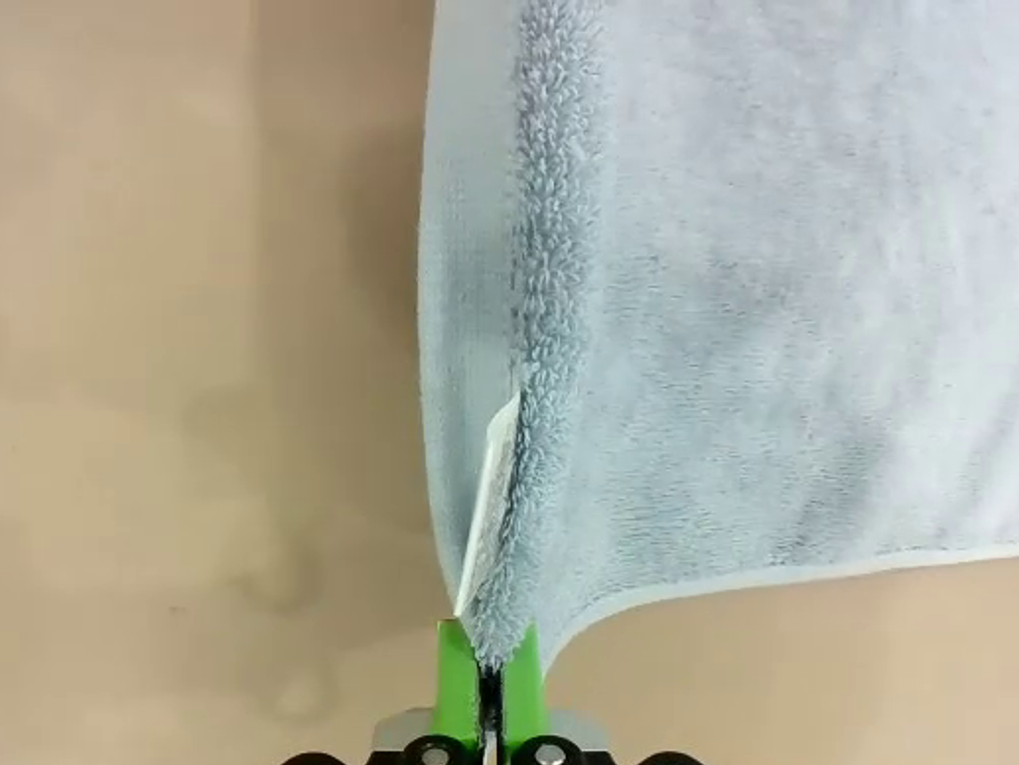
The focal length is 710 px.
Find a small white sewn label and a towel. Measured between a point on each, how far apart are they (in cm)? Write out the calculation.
Small white sewn label: pixel (497, 454), depth ≈ 12.8 cm
Towel: pixel (761, 245), depth ≈ 15.5 cm
Difference in the image plane ≈ 8.4 cm
Depth difference = 15.5 - 12.8 = 2.7 cm
Straight-line distance = √(difference in the image plane² + depth difference²) = √(8.4² + 2.7²) = 8.8 cm
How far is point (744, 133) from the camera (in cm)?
14.3
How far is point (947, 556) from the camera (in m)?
0.223
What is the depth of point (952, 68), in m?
0.138
